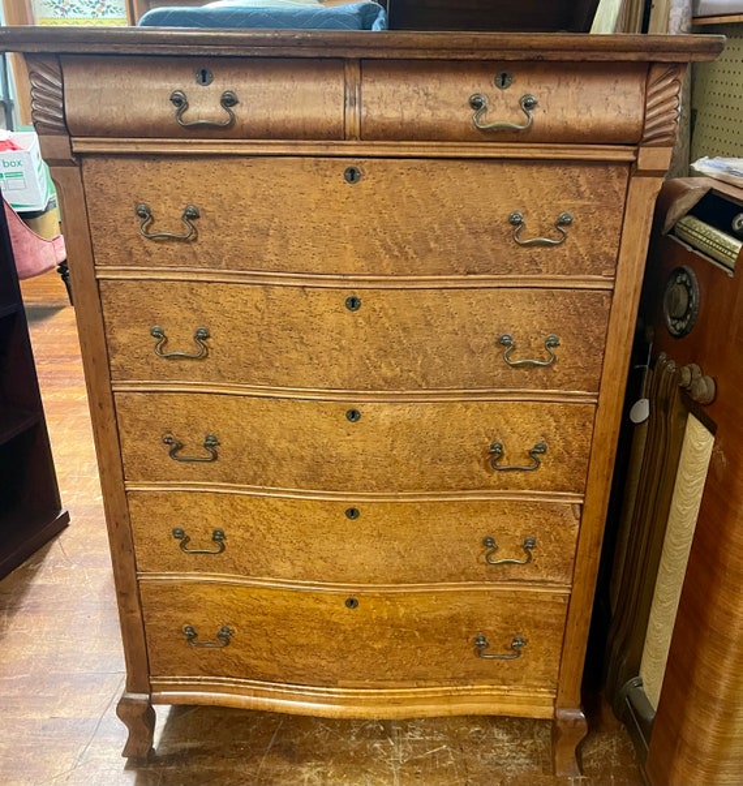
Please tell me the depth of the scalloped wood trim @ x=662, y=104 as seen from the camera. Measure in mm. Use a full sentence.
Measured from the camera, the scalloped wood trim @ x=662, y=104 is 1648 millimetres away.
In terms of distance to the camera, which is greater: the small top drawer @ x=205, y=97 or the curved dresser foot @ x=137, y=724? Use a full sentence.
Measured from the camera, the farther of the small top drawer @ x=205, y=97 and the curved dresser foot @ x=137, y=724 is the curved dresser foot.
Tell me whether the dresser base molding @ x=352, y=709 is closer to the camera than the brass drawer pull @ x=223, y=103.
No.
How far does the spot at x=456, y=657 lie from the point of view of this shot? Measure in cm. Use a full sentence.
The range from the camera to the spot at x=456, y=657 is 202.0 centimetres.
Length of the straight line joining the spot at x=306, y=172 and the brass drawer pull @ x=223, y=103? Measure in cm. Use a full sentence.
The distance from the spot at x=306, y=172 to the brass drawer pull @ x=223, y=103 is 15.3 centimetres.
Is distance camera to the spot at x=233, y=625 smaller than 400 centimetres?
Yes.
